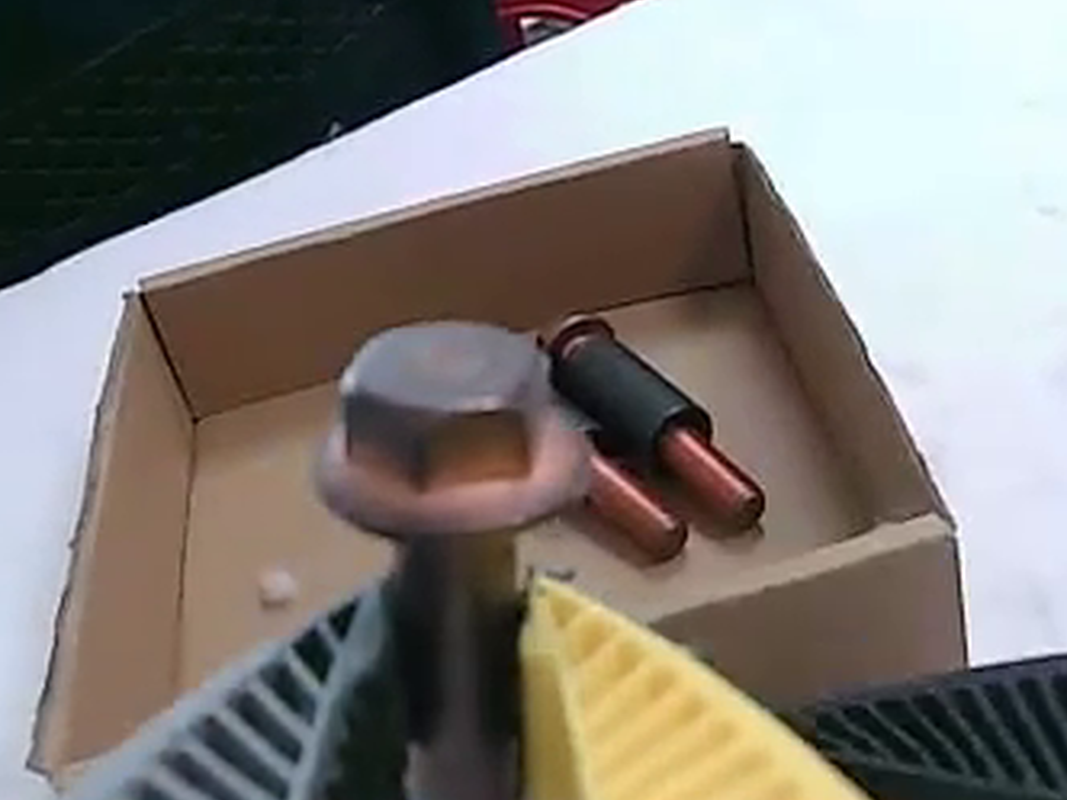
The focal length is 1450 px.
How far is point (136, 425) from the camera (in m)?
0.414
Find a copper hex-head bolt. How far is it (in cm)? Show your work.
Location: (641, 416)
Edges: (629, 454), (683, 394)
Apparent size = sqrt((683 - 629)^2 + (454 - 394)^2) = 81 px
True size: about 2.2 cm
Distance = focal length * true size / apparent size = 1450 * 2.2 / 81 = 39.4 cm
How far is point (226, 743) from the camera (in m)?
0.104
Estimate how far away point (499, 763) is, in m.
0.126
